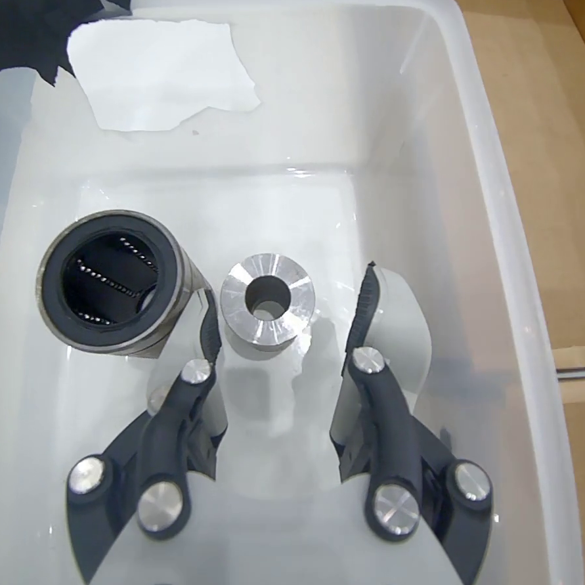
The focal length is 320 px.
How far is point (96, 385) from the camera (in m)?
0.17
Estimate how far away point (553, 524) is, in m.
0.07
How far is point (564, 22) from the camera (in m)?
0.24
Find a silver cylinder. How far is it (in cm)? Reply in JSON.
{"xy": [116, 281], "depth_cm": 13.6}
